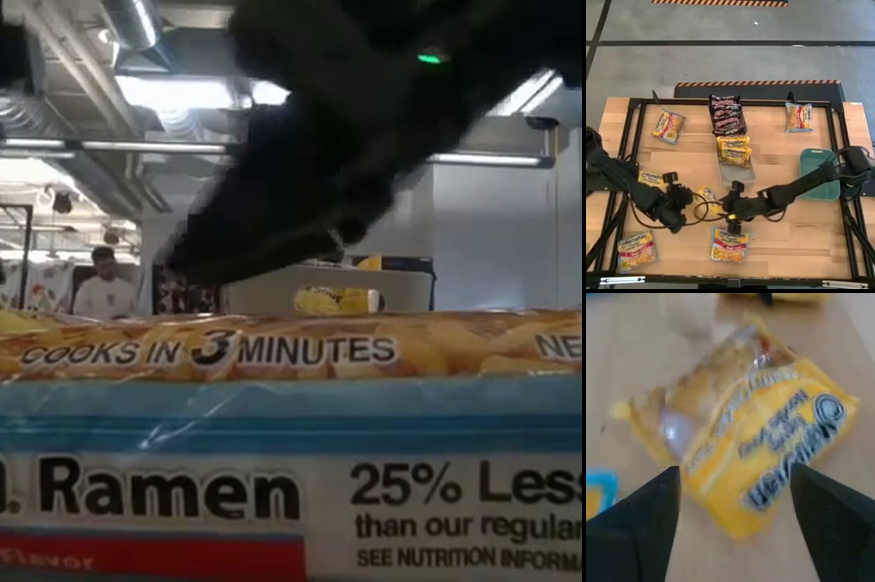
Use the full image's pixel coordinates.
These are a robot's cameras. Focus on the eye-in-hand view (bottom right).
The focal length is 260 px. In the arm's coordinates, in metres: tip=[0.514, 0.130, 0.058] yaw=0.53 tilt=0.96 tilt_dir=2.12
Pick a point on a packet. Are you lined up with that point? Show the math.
Packet: pixel (744, 457)
Where the gripper would land, going straight down: (728, 511)
Offset right in the picture ≈ 0.010 m
Offset up in the picture ≈ 0.030 m
Picture right, in the arm's axes = (cos(yaw), sin(yaw)) = (cos(0.53), sin(0.53)) = (0.863, 0.506)
Picture up, in the arm's axes = (-sin(yaw), cos(yaw)) = (-0.506, 0.863)
Move = offset right * picture right + offset up * picture up = 0.010 * (0.863, 0.506) + 0.030 * (-0.506, 0.863) = (-0.007, 0.031) m
Goal = tip + move = (0.514, 0.130) + (-0.007, 0.031) = (0.507, 0.161) m
Length of the move = sqrt((-0.007)^2 + 0.031^2) = 0.032 m
Lined up (within 0.02 m)? 0.032 >= 0.02, so no
